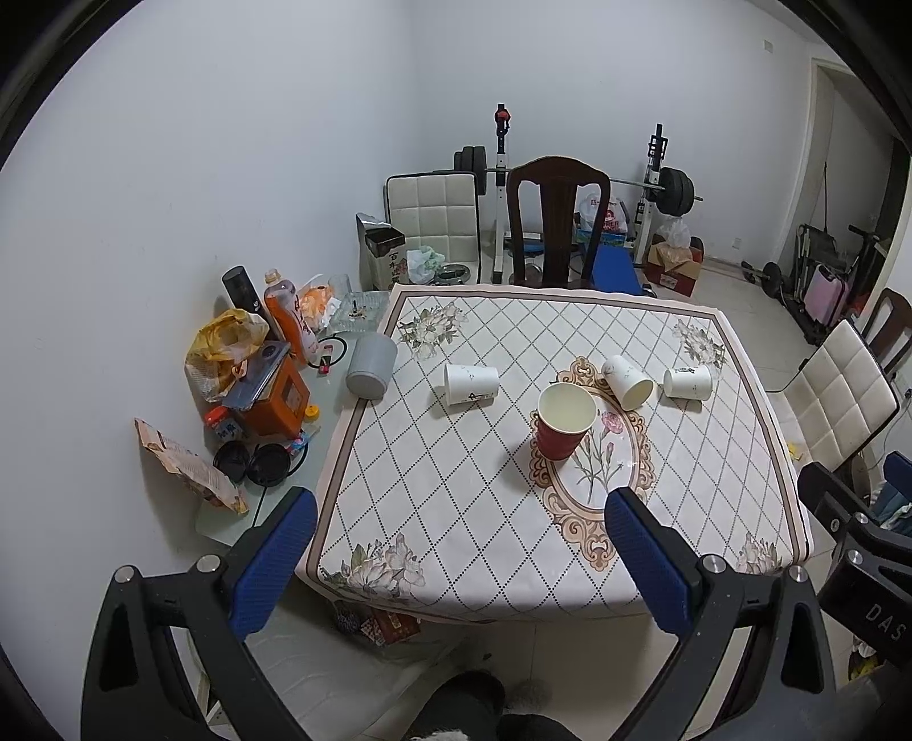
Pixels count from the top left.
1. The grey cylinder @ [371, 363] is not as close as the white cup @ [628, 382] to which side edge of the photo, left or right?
right
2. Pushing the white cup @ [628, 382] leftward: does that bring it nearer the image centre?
yes
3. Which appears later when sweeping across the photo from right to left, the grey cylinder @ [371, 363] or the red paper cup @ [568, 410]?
the grey cylinder
